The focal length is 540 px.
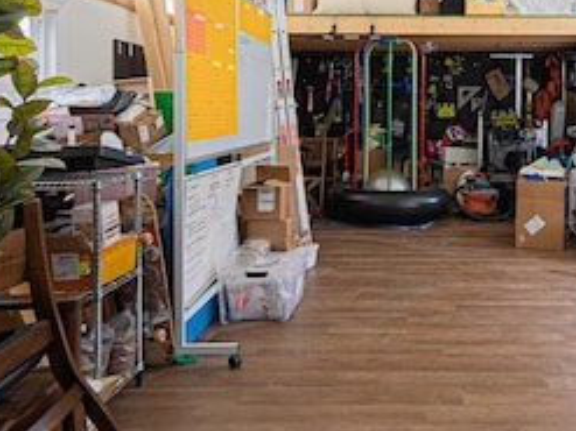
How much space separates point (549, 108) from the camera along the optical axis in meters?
6.70

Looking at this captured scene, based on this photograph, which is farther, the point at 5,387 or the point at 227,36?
the point at 227,36

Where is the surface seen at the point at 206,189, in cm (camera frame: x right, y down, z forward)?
(-39, -17, 312)

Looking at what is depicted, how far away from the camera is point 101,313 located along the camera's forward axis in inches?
107

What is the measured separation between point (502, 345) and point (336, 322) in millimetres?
961

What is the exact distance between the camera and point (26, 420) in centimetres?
175

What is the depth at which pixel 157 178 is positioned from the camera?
3118mm

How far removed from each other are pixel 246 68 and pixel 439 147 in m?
4.28

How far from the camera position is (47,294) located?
6.05 ft

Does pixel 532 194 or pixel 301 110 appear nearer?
pixel 532 194

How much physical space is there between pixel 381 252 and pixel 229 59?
238 centimetres

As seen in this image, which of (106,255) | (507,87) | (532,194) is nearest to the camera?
(106,255)

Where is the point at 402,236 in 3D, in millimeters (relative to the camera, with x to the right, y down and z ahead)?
(1189, 181, 5459)

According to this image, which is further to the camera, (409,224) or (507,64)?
(507,64)

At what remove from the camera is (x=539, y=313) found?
3193 mm

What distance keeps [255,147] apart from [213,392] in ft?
5.93

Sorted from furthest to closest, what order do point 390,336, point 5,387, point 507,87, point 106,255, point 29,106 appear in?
point 507,87
point 390,336
point 106,255
point 29,106
point 5,387

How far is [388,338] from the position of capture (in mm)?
3039

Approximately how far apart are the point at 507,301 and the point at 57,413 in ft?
8.58

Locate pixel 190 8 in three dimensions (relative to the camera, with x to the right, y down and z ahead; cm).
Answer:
(-45, -103, 267)

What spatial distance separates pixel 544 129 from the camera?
665 cm

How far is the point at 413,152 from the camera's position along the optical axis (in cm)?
595

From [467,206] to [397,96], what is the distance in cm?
205
